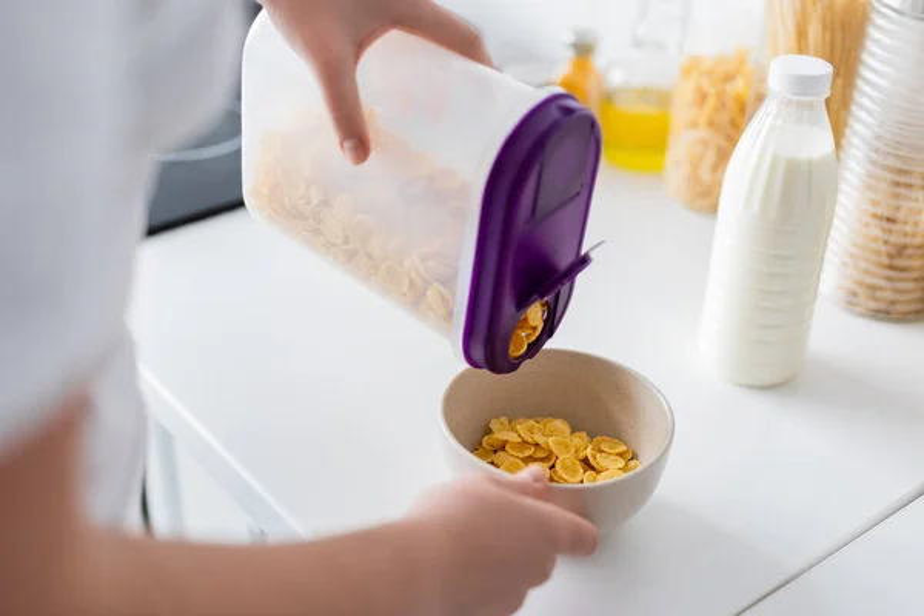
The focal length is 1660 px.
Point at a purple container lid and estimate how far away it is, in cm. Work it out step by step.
Position in the image: (530, 230)
Endpoints: (493, 371), (570, 97)
Size in the image = sqrt((570 - 493)^2 + (371 - 97)^2) = 285 px
Real size ≈ 16.7 cm
Distance = focal length * real size / size in the image = 1660 * 16.7 / 285 = 97.3 cm
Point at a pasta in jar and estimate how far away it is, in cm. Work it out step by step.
Position in the image: (709, 123)
Endpoints: (684, 204), (732, 53)
Size in the image = sqrt((732 - 684)^2 + (204 - 53)^2) = 158 px
Real size ≈ 12.9 cm
Distance = focal length * real size / size in the image = 1660 * 12.9 / 158 = 135.5 cm
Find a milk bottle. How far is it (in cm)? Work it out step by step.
Position in the image: (772, 231)
Endpoints: (747, 385), (803, 56)
Size in the image = sqrt((803 - 747)^2 + (385 - 56)^2) = 334 px
Real size ≈ 22.9 cm
Distance = focal length * real size / size in the image = 1660 * 22.9 / 334 = 113.8 cm
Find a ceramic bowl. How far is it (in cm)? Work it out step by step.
Position in the image: (578, 405)
Endpoints: (448, 390), (667, 448)
Size in the image = sqrt((667 - 448)^2 + (448 - 390)^2) = 227 px
Real size ≈ 14.6 cm
Distance = focal length * real size / size in the image = 1660 * 14.6 / 227 = 106.8 cm
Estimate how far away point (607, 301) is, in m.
1.273
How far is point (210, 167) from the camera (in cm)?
153.9
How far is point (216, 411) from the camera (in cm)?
113.7
